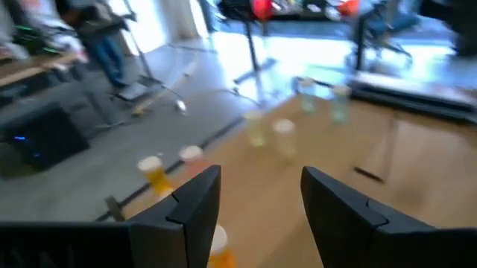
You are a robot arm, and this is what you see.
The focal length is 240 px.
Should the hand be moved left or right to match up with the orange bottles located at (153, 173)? Left.
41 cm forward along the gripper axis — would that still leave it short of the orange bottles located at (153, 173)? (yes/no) No.
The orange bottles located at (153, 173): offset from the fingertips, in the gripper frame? 12.8 cm left / 10.1 cm down / 19.0 cm forward.
